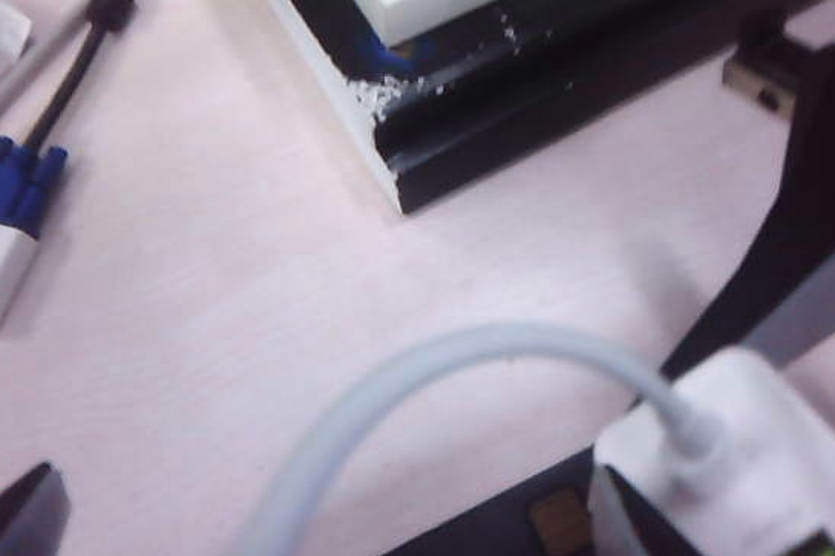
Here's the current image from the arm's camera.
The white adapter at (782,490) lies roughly 67 mm from the fingertips.
